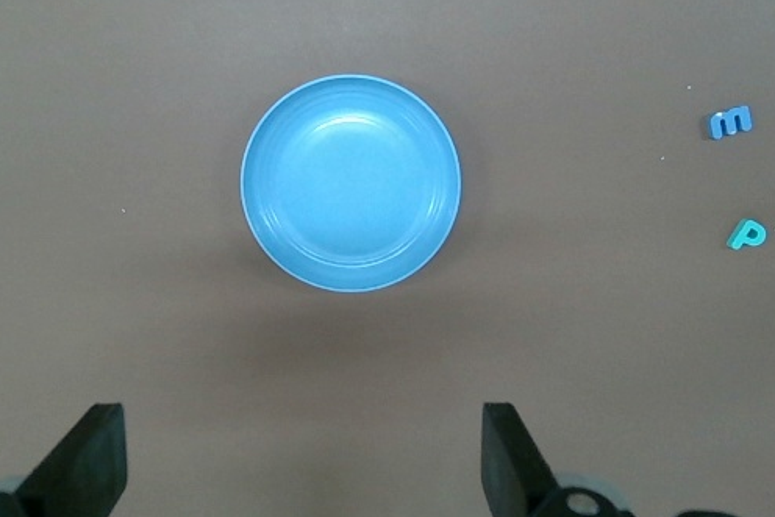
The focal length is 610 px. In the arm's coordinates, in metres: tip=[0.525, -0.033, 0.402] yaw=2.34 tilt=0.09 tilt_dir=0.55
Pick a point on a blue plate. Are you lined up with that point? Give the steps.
Blue plate: pixel (350, 169)
Where the gripper would land: (340, 181)
Offset right in the picture ≈ 0.009 m
Offset up in the picture ≈ 0.011 m
Picture right, in the arm's axes = (cos(yaw), sin(yaw)) = (cos(2.34), sin(2.34)) = (-0.696, 0.718)
Picture up, in the arm's axes = (-sin(yaw), cos(yaw)) = (-0.718, -0.696)
Move = offset right * picture right + offset up * picture up = 0.009 * (-0.696, 0.718) + 0.011 * (-0.718, -0.696) = (-0.014, -0.001) m
Goal = tip + move = (0.525, -0.033) + (-0.014, -0.001) = (0.511, -0.034) m
Length of the move = sqrt((-0.014)^2 + (-0.001)^2) = 0.014 m
Lined up (within 0.02 m)? 0.014 < 0.02, so yes
